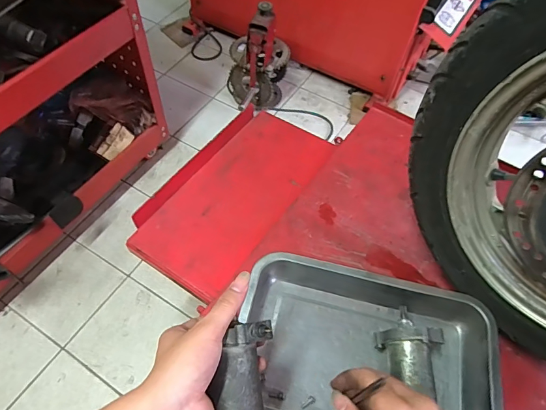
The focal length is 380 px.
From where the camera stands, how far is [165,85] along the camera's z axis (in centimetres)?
124.8

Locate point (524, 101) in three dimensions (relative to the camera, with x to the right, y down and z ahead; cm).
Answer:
(24.3, -9.9, 38.9)

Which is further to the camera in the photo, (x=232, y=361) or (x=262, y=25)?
(x=262, y=25)

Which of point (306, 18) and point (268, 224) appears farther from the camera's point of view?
point (306, 18)

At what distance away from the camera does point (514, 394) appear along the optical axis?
0.471 metres

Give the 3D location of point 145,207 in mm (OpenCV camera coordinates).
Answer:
(-198, 6, 594)

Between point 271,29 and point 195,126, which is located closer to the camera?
point 271,29

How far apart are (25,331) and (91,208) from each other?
1.047ft

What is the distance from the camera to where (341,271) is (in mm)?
511

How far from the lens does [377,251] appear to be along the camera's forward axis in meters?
0.572

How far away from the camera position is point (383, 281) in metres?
0.503

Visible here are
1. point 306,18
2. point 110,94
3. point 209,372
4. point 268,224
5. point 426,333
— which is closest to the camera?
point 209,372

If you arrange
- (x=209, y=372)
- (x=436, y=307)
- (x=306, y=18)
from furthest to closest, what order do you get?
(x=306, y=18) → (x=436, y=307) → (x=209, y=372)

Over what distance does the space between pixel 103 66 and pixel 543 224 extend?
0.952 metres

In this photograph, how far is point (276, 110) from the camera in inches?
47.54

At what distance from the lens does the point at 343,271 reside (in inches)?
20.10

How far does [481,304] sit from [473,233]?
3.47 inches

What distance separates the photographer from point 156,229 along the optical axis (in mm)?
588

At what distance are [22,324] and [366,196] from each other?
76.6 cm

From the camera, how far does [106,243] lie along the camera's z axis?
923 mm

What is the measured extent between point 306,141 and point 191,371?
49.3 cm

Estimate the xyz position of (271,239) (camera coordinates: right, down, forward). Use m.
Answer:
(-0.002, 0.053, 0.574)

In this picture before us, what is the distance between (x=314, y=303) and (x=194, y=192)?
26.1 cm
